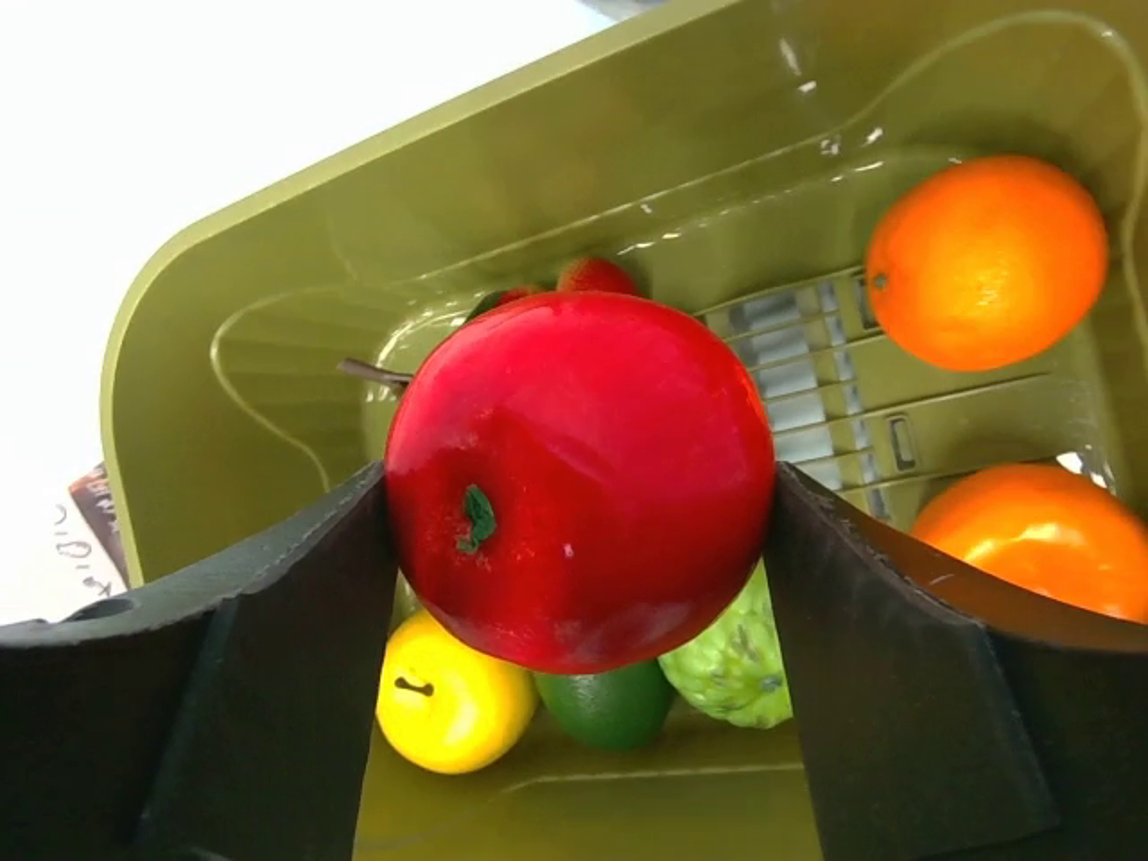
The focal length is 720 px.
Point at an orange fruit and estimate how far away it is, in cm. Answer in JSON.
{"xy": [987, 260], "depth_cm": 22.3}
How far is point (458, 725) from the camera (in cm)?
29.8
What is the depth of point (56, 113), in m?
0.542
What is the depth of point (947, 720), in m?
0.072
